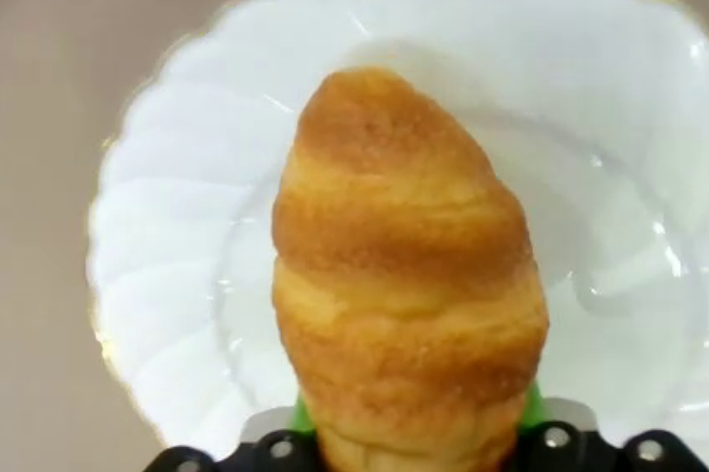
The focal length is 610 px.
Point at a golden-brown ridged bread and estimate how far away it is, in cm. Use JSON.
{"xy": [409, 298], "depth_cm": 9.6}
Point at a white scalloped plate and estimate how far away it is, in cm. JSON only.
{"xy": [654, 167], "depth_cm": 13.1}
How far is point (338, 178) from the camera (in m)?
0.10
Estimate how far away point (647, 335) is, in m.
0.15
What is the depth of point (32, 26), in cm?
15.0
